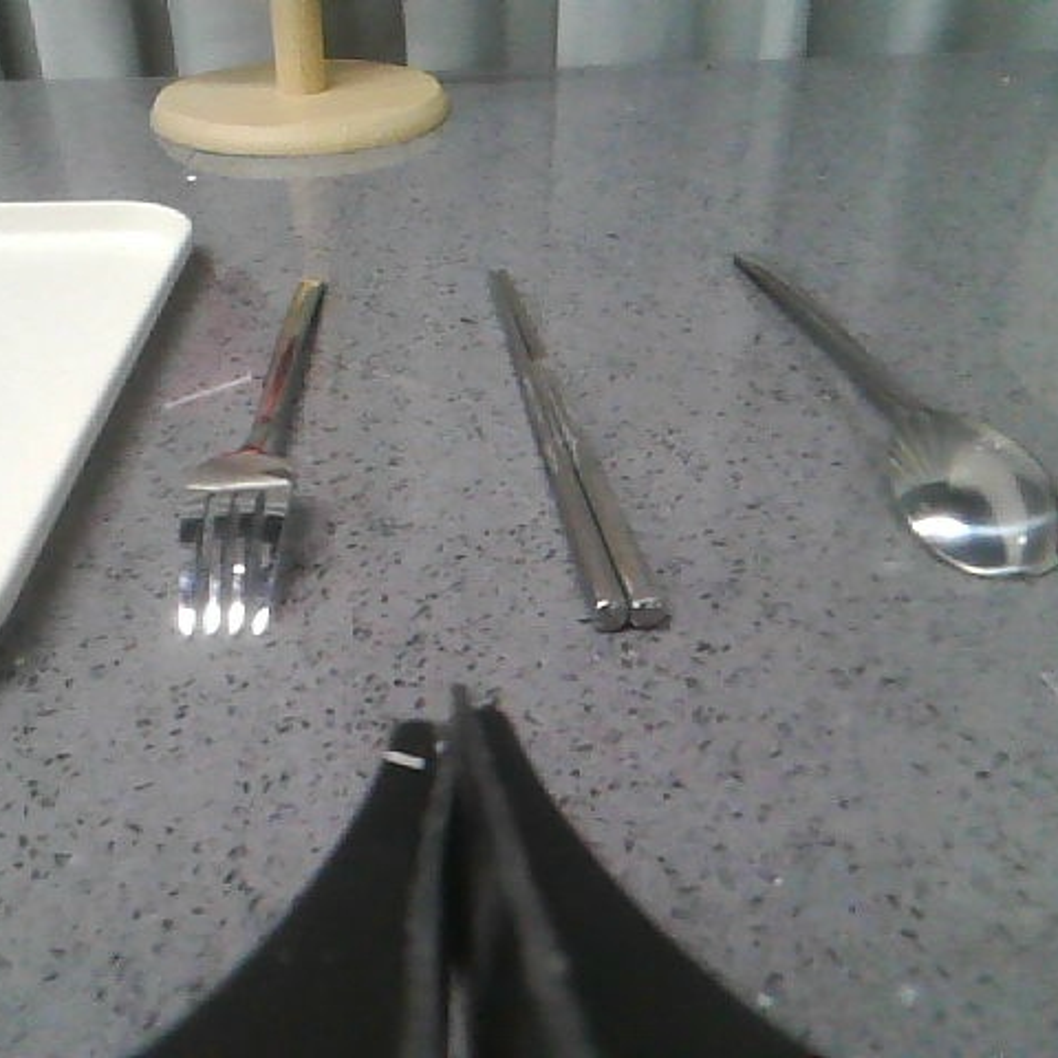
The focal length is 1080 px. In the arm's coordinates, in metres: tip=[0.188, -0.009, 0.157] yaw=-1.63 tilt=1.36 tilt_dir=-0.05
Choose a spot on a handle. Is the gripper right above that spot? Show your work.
Handle: pixel (283, 380)
Going straight down, the gripper lands: below the picture
Gap right in the picture ≈ -0.051 m
Gap up in the picture ≈ 0.195 m
Picture right, in the arm's axes = (cos(yaw), sin(yaw)) = (cos(-1.63), sin(-1.63)) = (-0.059, -0.998)
Picture up, in the arm's axes = (-sin(yaw), cos(yaw)) = (0.998, -0.059)
Move = gap right × picture right + gap up × picture up = -0.051 × (-0.059, -0.998) + 0.195 × (0.998, -0.059) = (0.198, 0.039) m
Target = tip + move = (0.188, -0.009) + (0.198, 0.039) = (0.386, 0.030) m
Length of the move = √(0.198² + 0.039²) = 0.202 m
Lined up (within 0.02 m)? 0.202 ≥ 0.02, so no
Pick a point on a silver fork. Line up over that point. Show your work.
Silver fork: pixel (234, 523)
Going straight down, the gripper lands: below the picture
Gap right in the picture ≈ -0.051 m
Gap up in the picture ≈ 0.120 m
Picture right, in the arm's axes = (cos(yaw), sin(yaw)) = (cos(-1.63), sin(-1.63)) = (-0.059, -0.998)
Picture up, in the arm's axes = (-sin(yaw), cos(yaw)) = (0.998, -0.059)
Move = gap right × picture right + gap up × picture up = -0.051 × (-0.059, -0.998) + 0.120 × (0.998, -0.059) = (0.123, 0.044) m
Target = tip + move = (0.188, -0.009) + (0.123, 0.044) = (0.311, 0.035) m
Length of the move = √(0.123² + 0.044²) = 0.131 m
Already lined up (within 0.02 m)? 0.131 ≥ 0.02, so no
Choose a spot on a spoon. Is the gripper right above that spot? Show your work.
Spoon: pixel (975, 494)
Going straight down, the gripper lands: below the picture
Gap right in the picture ≈ 0.114 m
Gap up in the picture ≈ 0.127 m
Picture right, in the arm's axes = (cos(yaw), sin(yaw)) = (cos(-1.63), sin(-1.63)) = (-0.059, -0.998)
Picture up, in the arm's axes = (-sin(yaw), cos(yaw)) = (0.998, -0.059)
Move = gap right × picture right + gap up × picture up = 0.114 × (-0.059, -0.998) + 0.127 × (0.998, -0.059) = (0.120, -0.121) m
Target = tip + move = (0.188, -0.009) + (0.120, -0.121) = (0.308, -0.130) m
Length of the move = √(0.120² + (-0.121)²) = 0.170 m
Lined up (within 0.02 m)? 0.170 ≥ 0.02, so no
